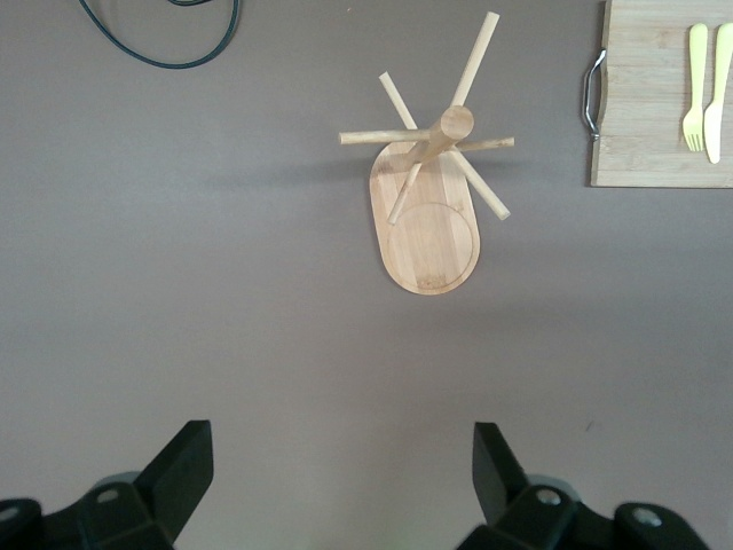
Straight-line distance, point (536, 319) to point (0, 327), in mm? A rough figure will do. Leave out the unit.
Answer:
769
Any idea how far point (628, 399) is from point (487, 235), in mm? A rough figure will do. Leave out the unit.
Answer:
335
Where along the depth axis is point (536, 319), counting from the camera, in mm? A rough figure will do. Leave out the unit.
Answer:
645
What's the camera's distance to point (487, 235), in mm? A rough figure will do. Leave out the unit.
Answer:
625
